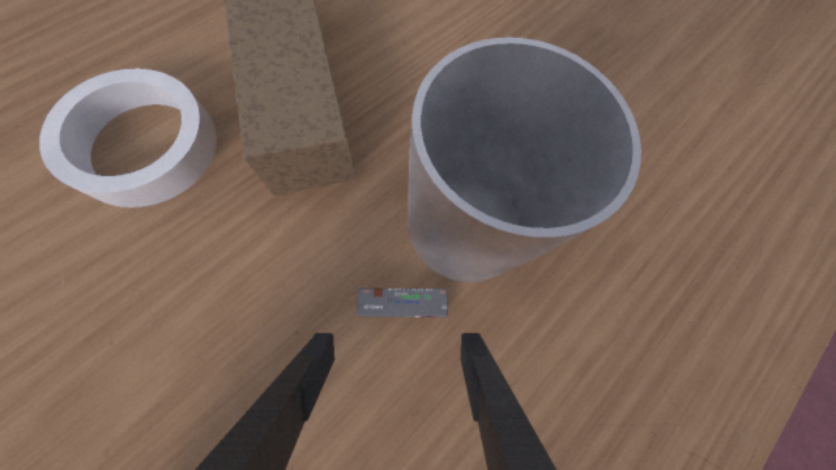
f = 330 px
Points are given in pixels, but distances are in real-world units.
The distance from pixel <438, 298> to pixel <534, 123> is 121 mm.
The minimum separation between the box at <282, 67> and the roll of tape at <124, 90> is 35 mm.
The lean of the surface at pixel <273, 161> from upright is 0 degrees.
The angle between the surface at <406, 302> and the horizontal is 0 degrees.
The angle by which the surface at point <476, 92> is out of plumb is 1 degree.
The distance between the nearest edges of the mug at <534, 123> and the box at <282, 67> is 44 mm.
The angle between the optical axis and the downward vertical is 19 degrees.
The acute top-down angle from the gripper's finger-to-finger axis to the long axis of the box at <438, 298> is 0 degrees.
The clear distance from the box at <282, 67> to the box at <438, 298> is 83 mm.
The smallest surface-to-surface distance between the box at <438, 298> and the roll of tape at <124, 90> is 146 mm.
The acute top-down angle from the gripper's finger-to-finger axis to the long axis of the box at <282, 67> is 75 degrees.
